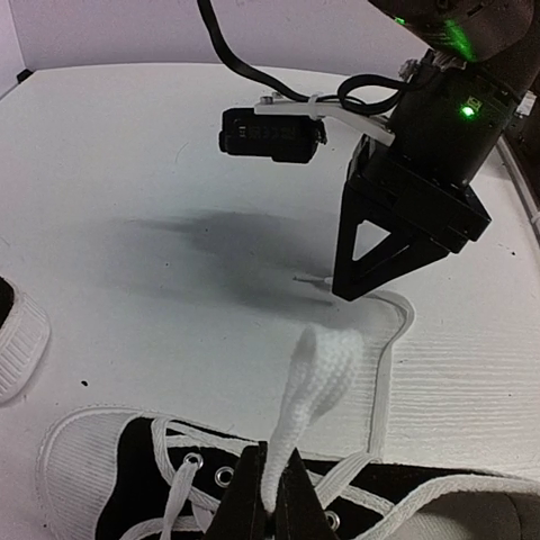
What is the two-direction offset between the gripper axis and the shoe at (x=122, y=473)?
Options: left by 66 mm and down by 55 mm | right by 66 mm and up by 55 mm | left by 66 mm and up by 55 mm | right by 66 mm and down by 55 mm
left by 66 mm and down by 55 mm
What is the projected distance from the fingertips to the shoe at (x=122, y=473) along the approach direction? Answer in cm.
2.5 cm
